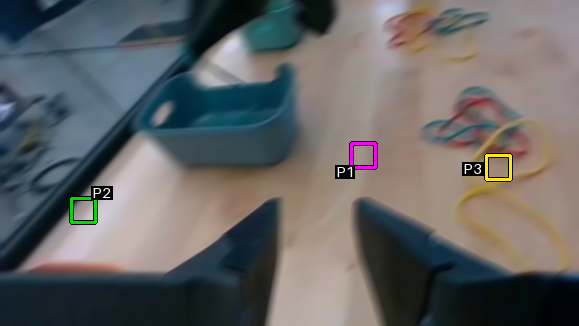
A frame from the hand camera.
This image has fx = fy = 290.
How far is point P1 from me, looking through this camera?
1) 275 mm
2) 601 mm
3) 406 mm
1) 275 mm
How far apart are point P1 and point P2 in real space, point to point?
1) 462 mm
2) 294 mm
2) 294 mm
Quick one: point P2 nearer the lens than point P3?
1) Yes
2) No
2) No
